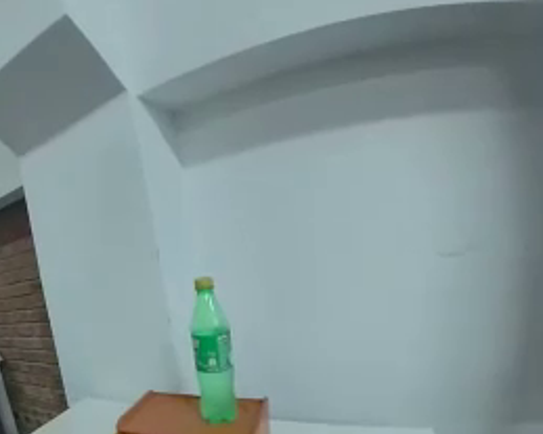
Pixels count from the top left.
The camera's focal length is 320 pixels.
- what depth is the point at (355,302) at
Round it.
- 74 centimeters
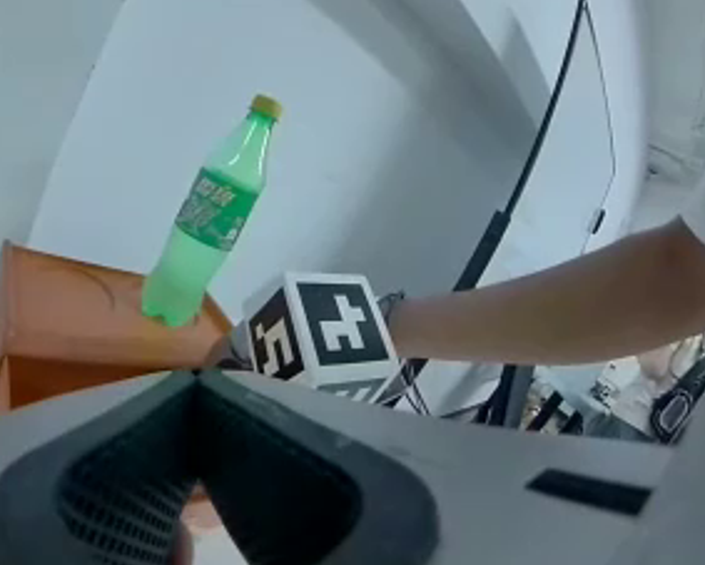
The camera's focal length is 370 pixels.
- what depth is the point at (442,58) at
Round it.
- 94 centimeters
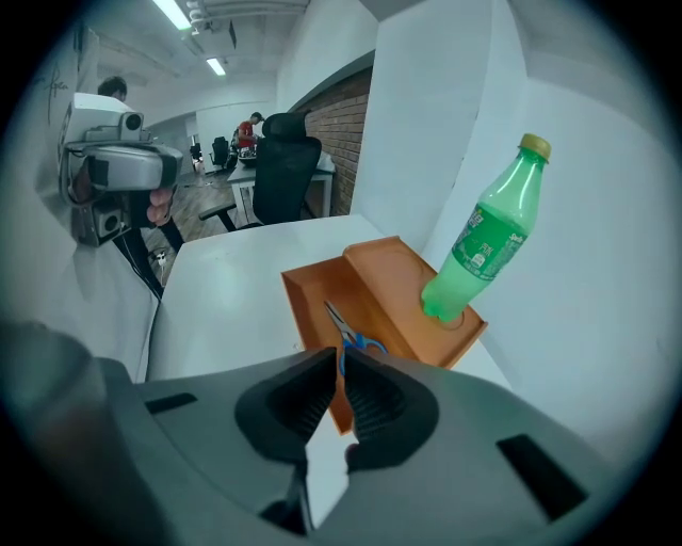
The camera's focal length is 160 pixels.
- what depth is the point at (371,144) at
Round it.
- 45 centimeters
